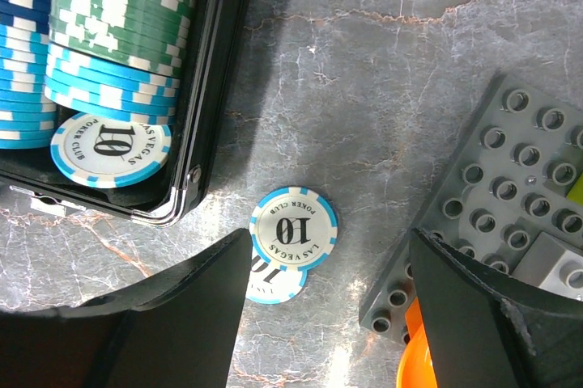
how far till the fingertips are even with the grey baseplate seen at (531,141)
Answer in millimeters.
Around 23 mm.
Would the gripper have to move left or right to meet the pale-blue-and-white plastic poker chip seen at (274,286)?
Left.
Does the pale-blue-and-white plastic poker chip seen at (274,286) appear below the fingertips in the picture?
Yes.
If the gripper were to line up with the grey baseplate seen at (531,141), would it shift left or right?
Right.
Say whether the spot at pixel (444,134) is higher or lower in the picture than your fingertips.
Higher.
